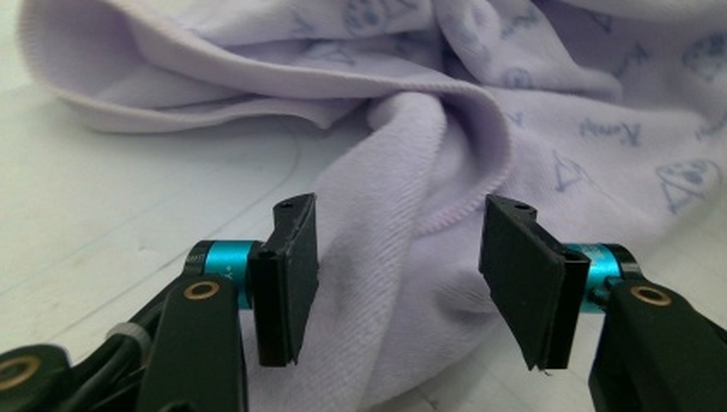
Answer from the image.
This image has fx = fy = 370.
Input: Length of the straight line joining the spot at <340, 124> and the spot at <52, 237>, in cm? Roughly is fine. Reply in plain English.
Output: Between the spot at <340, 124> and the spot at <52, 237>, the distance is 12 cm.
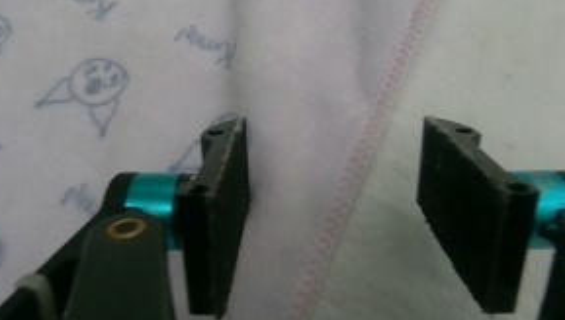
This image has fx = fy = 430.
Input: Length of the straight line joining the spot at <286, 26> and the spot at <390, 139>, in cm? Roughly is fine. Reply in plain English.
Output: Between the spot at <286, 26> and the spot at <390, 139>, the distance is 5 cm.
